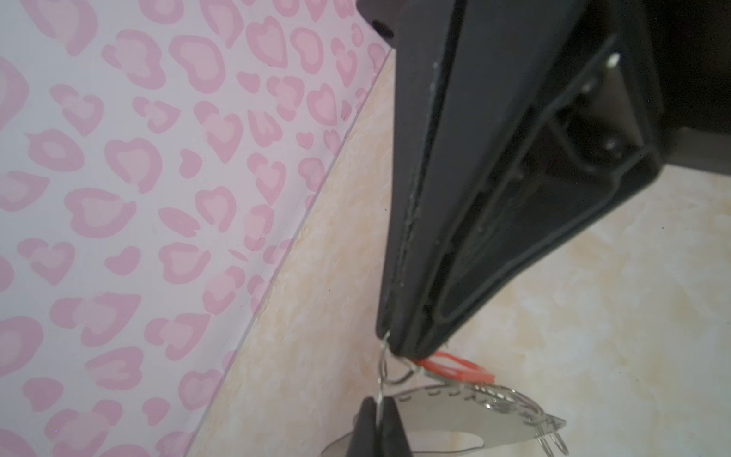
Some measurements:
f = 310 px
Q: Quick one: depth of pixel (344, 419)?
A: 319 millimetres.
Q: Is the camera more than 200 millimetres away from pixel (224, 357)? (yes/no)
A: Yes.
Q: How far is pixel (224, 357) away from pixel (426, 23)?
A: 545 millimetres.
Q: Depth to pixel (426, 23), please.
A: 66 millimetres.
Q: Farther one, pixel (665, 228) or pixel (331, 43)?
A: Pixel (331, 43).
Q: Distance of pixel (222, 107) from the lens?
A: 477 millimetres.
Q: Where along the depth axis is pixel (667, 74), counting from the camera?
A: 61 millimetres.
